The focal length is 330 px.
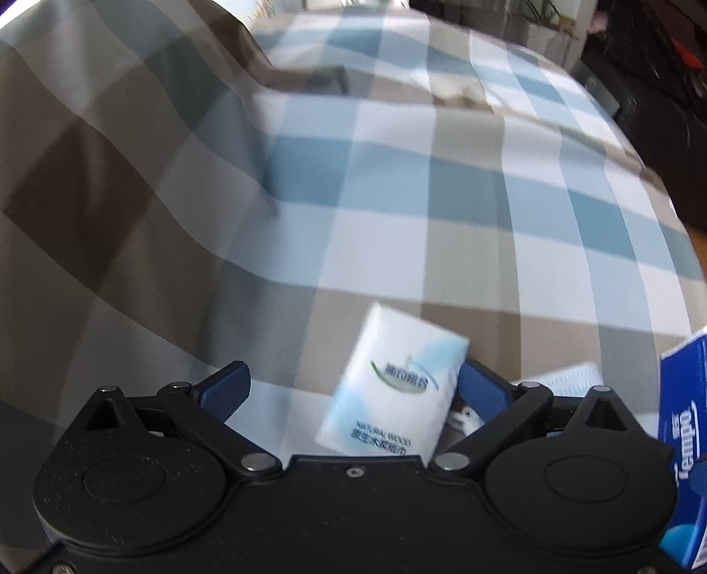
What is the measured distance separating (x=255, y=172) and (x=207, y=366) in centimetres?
13.7

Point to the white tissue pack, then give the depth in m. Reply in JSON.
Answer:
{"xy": [396, 391], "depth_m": 0.141}

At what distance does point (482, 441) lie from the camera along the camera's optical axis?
0.064 m

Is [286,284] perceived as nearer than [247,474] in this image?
No

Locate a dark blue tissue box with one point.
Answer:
(683, 420)

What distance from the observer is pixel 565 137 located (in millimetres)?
248

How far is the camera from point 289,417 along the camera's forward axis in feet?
0.535

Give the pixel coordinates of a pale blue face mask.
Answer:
[570, 382]

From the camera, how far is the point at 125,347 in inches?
4.92

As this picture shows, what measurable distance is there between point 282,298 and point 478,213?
14.8cm

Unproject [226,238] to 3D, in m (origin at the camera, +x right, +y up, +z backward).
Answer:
(-0.082, 0.031, -0.195)

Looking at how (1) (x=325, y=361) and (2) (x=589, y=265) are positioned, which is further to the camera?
(2) (x=589, y=265)

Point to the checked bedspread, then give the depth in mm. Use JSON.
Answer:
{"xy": [442, 212], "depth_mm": 223}

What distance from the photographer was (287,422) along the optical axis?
16.1 cm

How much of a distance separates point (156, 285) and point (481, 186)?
229 millimetres

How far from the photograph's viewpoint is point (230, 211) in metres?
0.199

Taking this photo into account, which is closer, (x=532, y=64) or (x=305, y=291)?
(x=305, y=291)

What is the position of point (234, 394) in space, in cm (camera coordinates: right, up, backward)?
(-4.8, -4.2, -11.9)

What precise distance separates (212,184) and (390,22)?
1.184 feet

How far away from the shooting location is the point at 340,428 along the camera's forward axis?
5.33 inches

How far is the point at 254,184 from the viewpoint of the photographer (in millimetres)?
216
